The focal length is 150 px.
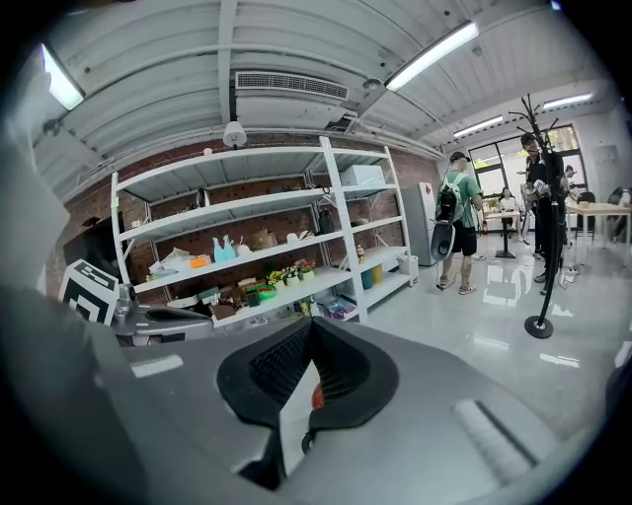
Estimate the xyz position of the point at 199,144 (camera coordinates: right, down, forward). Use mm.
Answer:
(-1386, -1269, 1283)

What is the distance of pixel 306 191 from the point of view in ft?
3.774

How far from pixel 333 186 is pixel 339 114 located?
1200 mm

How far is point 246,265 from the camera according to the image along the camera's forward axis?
155.2 centimetres

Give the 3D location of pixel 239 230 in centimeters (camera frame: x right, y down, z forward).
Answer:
(-83.6, -22.1, 151.5)

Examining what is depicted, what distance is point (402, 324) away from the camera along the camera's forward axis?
1.205 meters

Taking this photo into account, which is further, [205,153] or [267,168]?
[267,168]

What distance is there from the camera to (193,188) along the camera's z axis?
123.3cm

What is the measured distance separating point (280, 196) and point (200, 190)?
637mm

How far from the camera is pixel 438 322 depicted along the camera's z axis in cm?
105.4

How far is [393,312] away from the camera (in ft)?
4.710

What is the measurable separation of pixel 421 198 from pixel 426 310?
1.745 metres

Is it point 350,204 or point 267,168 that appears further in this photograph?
point 350,204

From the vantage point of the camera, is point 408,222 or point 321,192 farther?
point 408,222

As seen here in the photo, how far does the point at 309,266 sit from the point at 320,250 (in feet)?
1.712

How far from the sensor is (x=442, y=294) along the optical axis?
1.404 meters

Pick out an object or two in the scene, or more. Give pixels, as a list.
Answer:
- vacuum (316,396)

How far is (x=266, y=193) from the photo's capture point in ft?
5.293
